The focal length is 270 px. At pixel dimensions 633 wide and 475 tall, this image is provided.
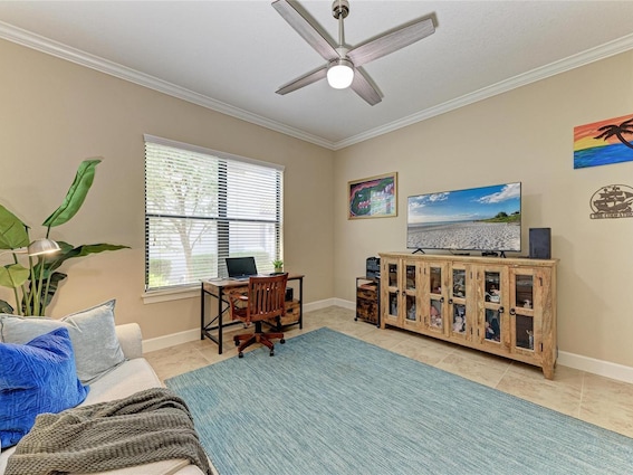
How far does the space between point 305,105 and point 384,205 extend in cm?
180

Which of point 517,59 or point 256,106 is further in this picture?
point 256,106

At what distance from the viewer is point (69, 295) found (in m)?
2.53

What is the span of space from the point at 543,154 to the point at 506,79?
0.90 meters

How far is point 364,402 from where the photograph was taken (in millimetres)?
2031

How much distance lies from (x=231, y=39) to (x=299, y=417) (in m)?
3.01

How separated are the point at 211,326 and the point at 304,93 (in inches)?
119

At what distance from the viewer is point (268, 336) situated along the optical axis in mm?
3015

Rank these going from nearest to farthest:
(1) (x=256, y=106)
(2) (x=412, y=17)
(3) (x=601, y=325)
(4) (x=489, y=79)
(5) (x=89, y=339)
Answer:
(5) (x=89, y=339)
(2) (x=412, y=17)
(3) (x=601, y=325)
(4) (x=489, y=79)
(1) (x=256, y=106)

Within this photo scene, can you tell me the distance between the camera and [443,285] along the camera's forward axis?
296cm

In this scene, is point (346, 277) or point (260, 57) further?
point (346, 277)

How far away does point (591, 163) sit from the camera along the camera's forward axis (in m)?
2.44

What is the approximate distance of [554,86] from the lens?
2.63m

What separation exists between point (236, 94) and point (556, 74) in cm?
334

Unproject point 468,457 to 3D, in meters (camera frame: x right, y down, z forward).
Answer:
(0.86, 1.25, 1.52)

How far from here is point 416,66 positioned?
2627 mm

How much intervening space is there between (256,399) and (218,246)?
6.43 feet

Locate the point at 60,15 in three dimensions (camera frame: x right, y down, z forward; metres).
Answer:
(-1.96, -1.71, 2.09)

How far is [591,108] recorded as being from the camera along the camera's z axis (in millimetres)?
2448

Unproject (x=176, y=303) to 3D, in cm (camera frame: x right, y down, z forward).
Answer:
(-160, 76, 313)

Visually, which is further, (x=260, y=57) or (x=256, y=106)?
(x=256, y=106)

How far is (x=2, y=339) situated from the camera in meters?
1.40

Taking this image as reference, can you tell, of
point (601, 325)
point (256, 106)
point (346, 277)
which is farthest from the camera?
point (346, 277)
